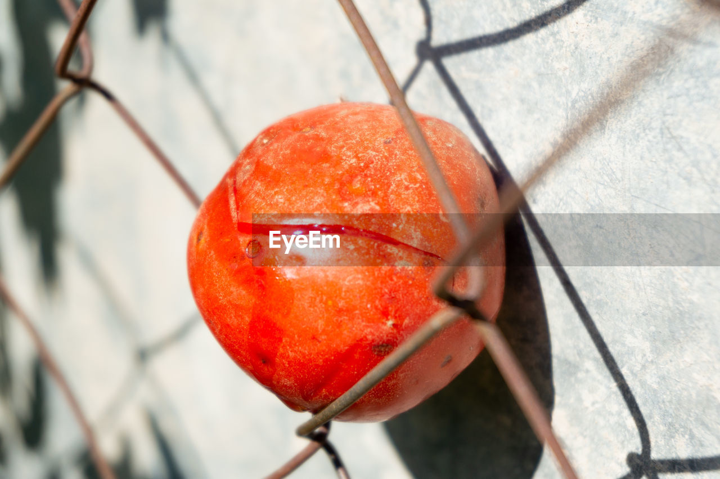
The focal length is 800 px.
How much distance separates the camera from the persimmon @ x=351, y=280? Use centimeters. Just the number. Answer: 14.6
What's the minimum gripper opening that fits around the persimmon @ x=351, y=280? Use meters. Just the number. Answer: 0.060
